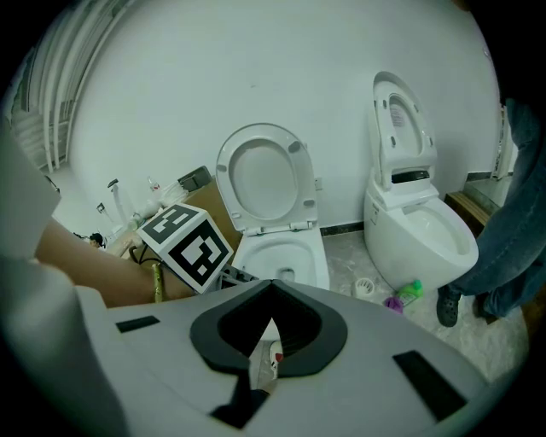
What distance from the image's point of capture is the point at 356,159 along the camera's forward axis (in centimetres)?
61.1

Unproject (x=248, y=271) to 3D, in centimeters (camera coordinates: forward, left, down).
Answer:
(51.5, 9.9, 22.2)

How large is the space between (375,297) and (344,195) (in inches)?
24.60

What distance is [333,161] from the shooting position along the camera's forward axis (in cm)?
64.5

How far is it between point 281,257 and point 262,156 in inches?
17.28

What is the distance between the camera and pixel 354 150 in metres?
0.586

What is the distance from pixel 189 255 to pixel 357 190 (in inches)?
34.78

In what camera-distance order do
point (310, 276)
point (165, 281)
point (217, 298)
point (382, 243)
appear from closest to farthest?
point (217, 298), point (165, 281), point (310, 276), point (382, 243)

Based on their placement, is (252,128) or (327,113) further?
(327,113)

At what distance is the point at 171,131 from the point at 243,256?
0.862 metres

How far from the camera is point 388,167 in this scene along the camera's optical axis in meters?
0.407

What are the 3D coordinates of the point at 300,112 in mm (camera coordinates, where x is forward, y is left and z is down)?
(522, -140, -525)

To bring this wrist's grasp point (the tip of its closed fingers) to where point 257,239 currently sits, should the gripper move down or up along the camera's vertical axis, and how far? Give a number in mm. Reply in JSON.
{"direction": "down", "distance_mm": 39}

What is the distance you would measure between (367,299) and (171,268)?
77.1cm

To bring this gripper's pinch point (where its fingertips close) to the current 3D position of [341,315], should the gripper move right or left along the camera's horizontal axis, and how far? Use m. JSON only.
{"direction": "right", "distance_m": 0.044}

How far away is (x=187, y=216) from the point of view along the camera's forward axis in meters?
0.117

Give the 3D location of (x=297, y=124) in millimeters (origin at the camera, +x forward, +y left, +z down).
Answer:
(559, -126, -477)

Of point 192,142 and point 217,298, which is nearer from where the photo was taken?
point 217,298

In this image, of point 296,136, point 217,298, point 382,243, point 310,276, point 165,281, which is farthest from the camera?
point 382,243

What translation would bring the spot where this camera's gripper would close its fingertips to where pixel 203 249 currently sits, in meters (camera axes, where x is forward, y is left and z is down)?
(0.010, 0.061, -0.023)

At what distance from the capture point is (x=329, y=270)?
73.7 centimetres

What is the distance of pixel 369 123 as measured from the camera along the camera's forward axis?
1.316 feet

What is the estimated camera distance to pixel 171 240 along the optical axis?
0.091 metres

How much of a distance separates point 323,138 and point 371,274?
0.817 meters

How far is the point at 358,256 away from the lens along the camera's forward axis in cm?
74.2

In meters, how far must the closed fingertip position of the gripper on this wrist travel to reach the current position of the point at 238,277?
0.117

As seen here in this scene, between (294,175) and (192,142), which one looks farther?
(192,142)
